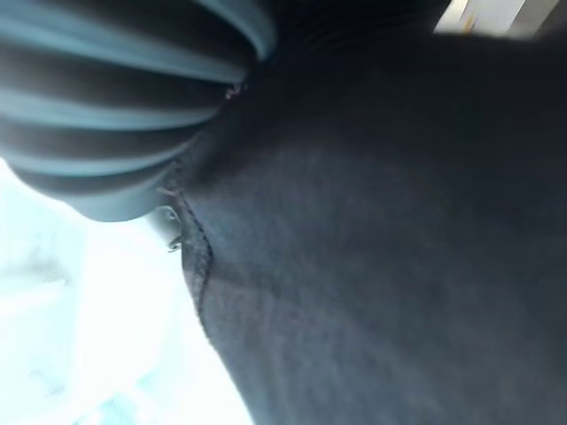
| farther from camera (pixel (x=120, y=218) vs pixel (x=275, y=22)) | pixel (x=120, y=218) |
| d(pixel (x=275, y=22), pixel (x=519, y=104)) | 0.060 meters |
| distance from pixel (x=515, y=58) to pixel (x=206, y=235) | 0.091 meters |
| pixel (x=56, y=181) distance from lens | 0.067 meters |
